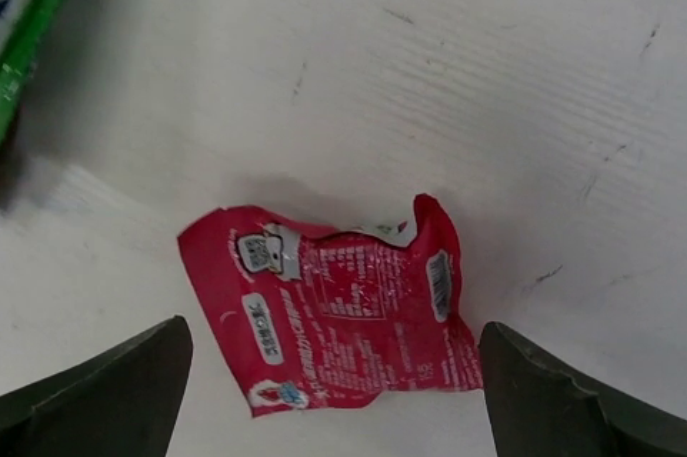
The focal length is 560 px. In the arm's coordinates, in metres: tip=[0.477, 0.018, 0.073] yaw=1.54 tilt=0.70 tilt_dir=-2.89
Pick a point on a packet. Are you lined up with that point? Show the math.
Packet: pixel (330, 319)
Where the gripper would land if lowered straight down: (361, 300)
Error right in the image ≈ -0.012 m
Error up in the image ≈ -0.009 m
Image right, in the arm's axes = (cos(yaw), sin(yaw)) = (cos(1.54), sin(1.54)) = (0.031, 1.000)
Image up, in the arm's axes = (-sin(yaw), cos(yaw)) = (-1.000, 0.031)
Move = error right · image right + error up · image up = -0.012 · (0.031, 1.000) + (-0.009) · (-1.000, 0.031) = (0.009, -0.012) m
Goal = tip + move = (0.477, 0.018) + (0.009, -0.012) = (0.486, 0.006) m
Length of the move = √(0.009² + (-0.012)²) = 0.015 m
Lined up (within 0.02 m)? 0.015 < 0.02, so yes
